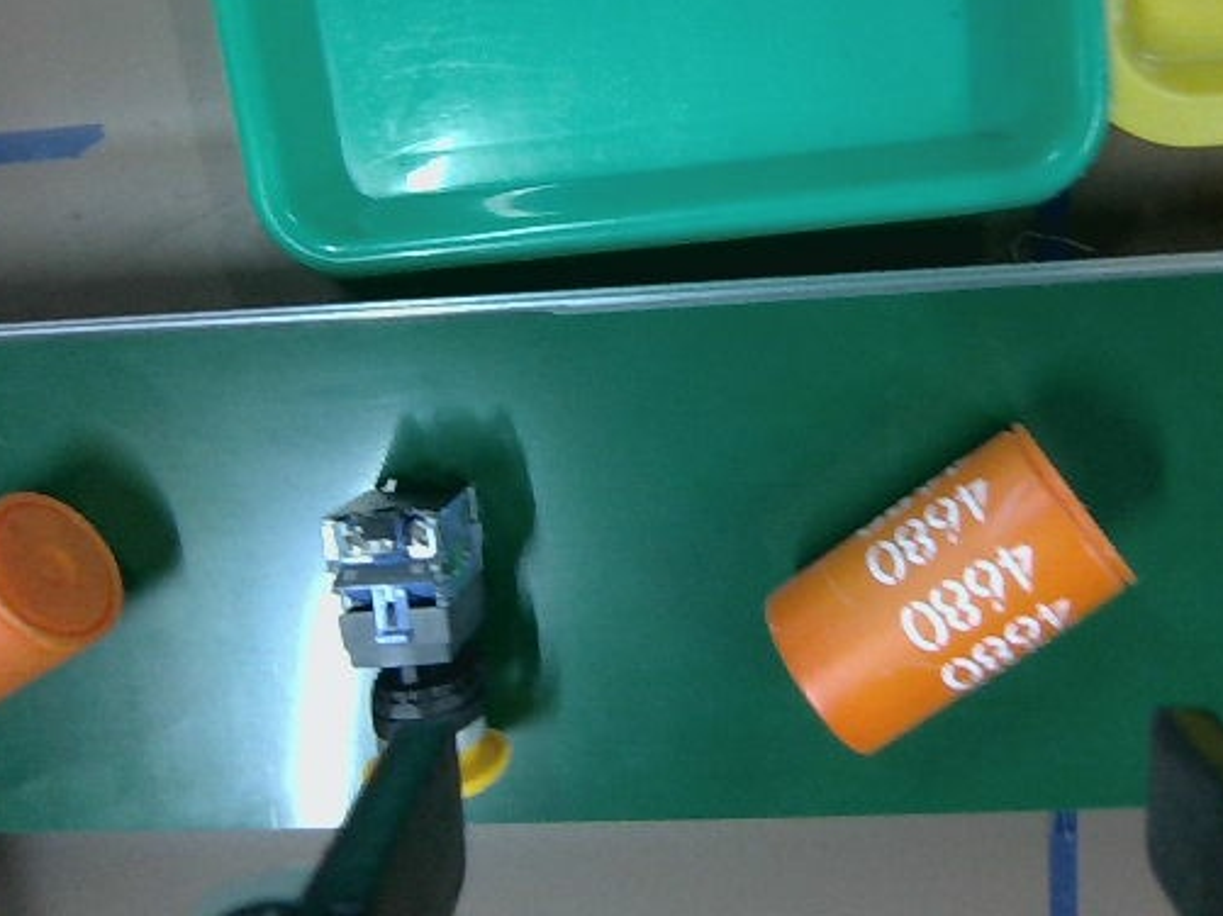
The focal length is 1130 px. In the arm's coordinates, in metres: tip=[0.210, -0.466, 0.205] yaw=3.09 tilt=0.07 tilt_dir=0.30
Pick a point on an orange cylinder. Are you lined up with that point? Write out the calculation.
Orange cylinder: at (965, 576)
Where the gripper would land: (794, 478)
Error right in the picture ≈ 0.040 m
Error up in the picture ≈ -0.014 m
Picture right, in the arm's axes = (cos(yaw), sin(yaw)) = (cos(3.09), sin(3.09)) = (-0.999, 0.052)
Picture up, in the arm's axes = (-sin(yaw), cos(yaw)) = (-0.052, -0.999)
Move = error right × picture right + error up × picture up = 0.040 × (-0.999, 0.052) + (-0.014) × (-0.052, -0.999) = (-0.039, 0.016) m
New position = tip + move = (0.210, -0.466) + (-0.039, 0.016) = (0.171, -0.450) m
Distance to move = √((-0.039)² + 0.016²) = 0.042 m
Lined up (within 0.02 m)? 0.042 ≥ 0.02, so no
